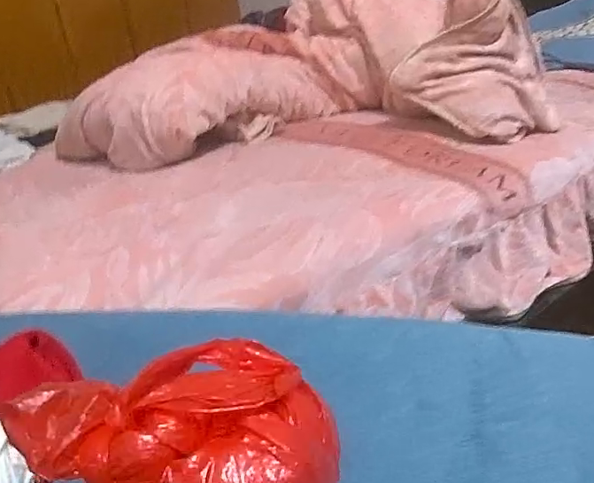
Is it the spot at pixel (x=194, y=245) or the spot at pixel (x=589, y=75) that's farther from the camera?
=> The spot at pixel (x=589, y=75).
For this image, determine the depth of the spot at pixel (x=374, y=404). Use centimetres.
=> 26.5 cm.
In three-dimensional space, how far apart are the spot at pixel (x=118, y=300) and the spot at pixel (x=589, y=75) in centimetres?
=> 156.4 cm.
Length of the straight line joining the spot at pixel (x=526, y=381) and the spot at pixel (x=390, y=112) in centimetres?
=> 91.5 cm.
